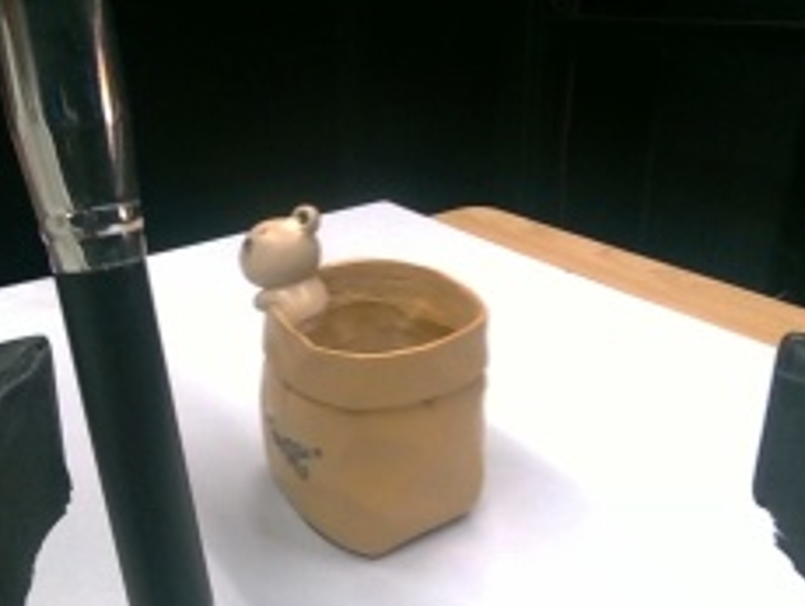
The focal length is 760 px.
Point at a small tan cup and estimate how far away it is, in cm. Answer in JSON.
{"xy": [372, 373], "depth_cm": 22.3}
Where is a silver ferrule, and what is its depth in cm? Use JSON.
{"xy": [54, 43], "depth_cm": 13.1}
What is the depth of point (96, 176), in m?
0.14
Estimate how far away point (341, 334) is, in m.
0.28
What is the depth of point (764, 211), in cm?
139.9
